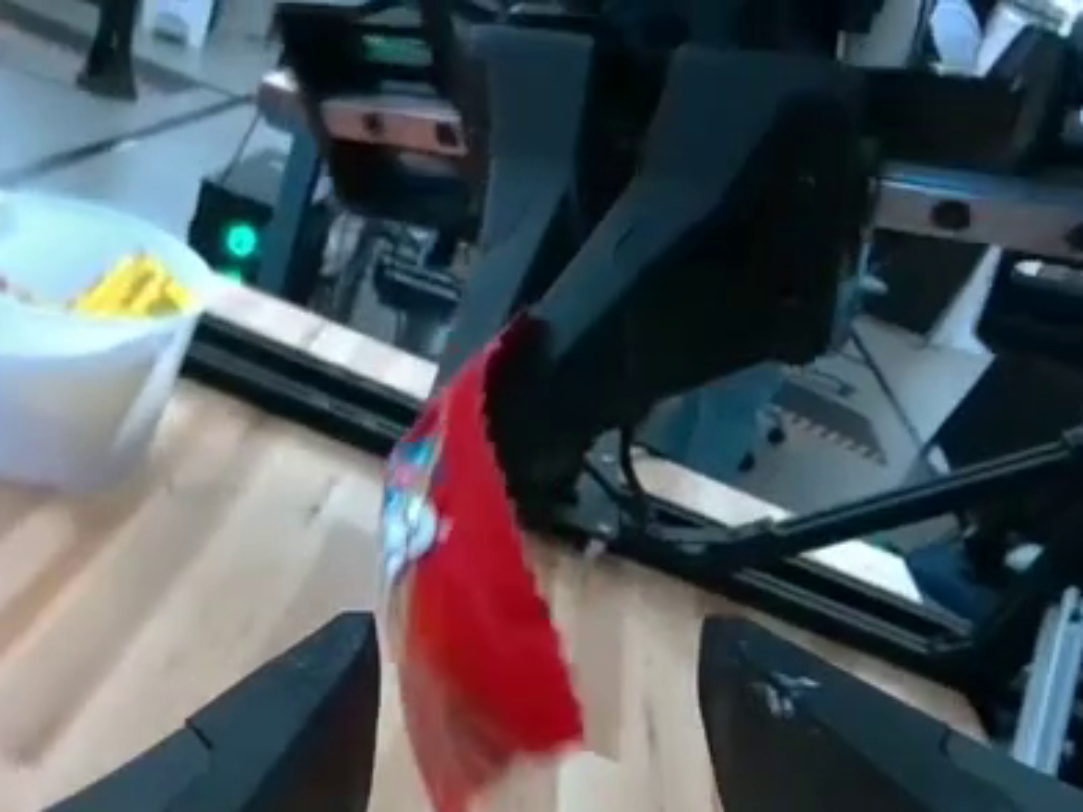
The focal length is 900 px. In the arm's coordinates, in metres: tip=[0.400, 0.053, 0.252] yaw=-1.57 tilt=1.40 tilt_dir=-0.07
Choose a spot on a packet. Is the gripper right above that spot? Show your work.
Packet: pixel (471, 595)
Where the gripper would land: (549, 660)
Offset right in the picture ≈ -0.012 m
Offset up in the picture ≈ 0.003 m
Picture right, in the arm's axes = (cos(yaw), sin(yaw)) = (cos(-1.57), sin(-1.57)) = (0.001, -1.000)
Picture up, in the arm's axes = (-sin(yaw), cos(yaw)) = (1.000, 0.001)
Move = offset right × picture right + offset up × picture up = -0.012 × (0.001, -1.000) + 0.003 × (1.000, 0.001) = (0.003, 0.012) m
Goal = tip + move = (0.400, 0.053) + (0.003, 0.012) = (0.403, 0.065) m
Distance to move = √(0.003² + 0.012²) = 0.012 m
Lined up (within 0.02 m)? 0.012 < 0.02, so yes
